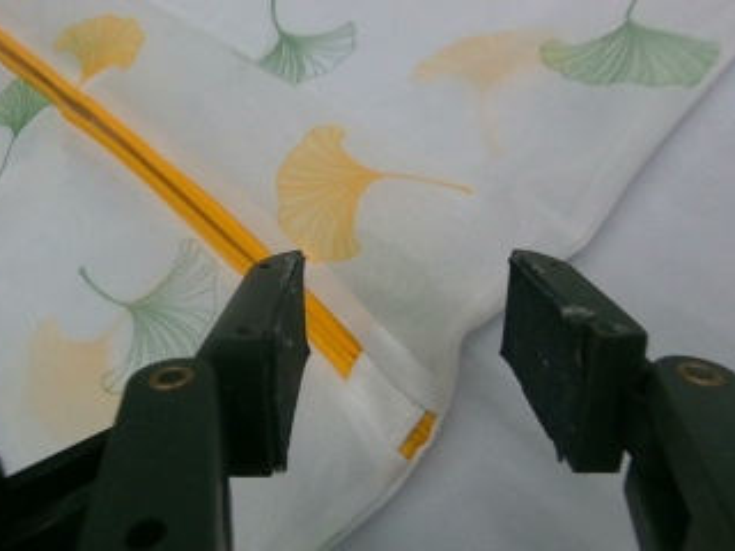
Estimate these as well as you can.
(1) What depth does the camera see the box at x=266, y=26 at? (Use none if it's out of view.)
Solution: none
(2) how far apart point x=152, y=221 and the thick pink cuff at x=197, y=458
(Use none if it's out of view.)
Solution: none
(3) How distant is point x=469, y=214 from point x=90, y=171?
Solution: 155mm.
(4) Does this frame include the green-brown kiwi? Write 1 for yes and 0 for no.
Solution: 0
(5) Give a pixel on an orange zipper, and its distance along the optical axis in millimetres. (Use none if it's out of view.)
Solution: x=223, y=230, 179mm
